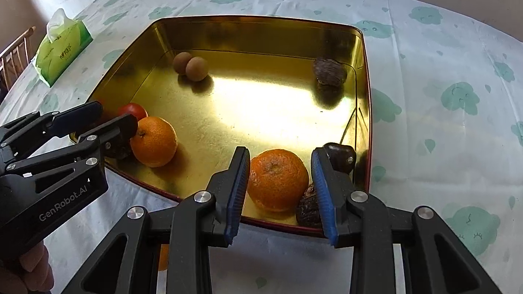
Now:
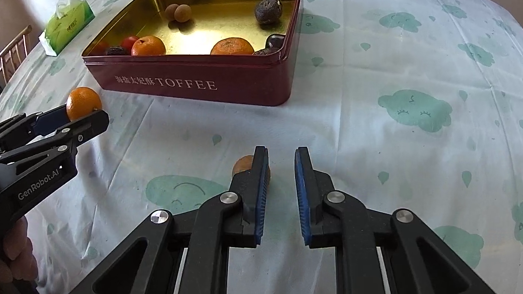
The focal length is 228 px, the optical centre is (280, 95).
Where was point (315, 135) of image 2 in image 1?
hidden
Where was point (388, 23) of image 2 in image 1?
[450, 103]
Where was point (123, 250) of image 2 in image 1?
on the gripper
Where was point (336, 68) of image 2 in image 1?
[400, 185]
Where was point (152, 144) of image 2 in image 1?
hidden
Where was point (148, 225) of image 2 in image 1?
on the gripper
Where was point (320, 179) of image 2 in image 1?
on the gripper
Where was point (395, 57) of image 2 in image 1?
[459, 160]
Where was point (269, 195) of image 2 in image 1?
out of view
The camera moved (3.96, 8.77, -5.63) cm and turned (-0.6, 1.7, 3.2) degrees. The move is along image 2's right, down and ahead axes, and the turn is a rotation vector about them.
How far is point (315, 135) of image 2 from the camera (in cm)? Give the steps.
Match in image 1: hidden, so can't triangulate
Depth by eye ~ 16.4 cm
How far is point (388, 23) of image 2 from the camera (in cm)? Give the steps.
Match in image 1: (450, 103)
Lens distortion: too large to triangulate
Depth by eye ~ 25.5 cm
